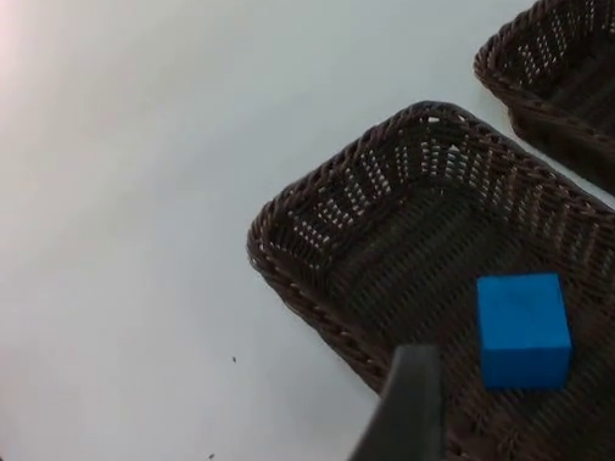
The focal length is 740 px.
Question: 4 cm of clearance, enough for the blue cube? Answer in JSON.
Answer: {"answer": false}

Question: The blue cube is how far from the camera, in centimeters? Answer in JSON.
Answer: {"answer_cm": 42.8}

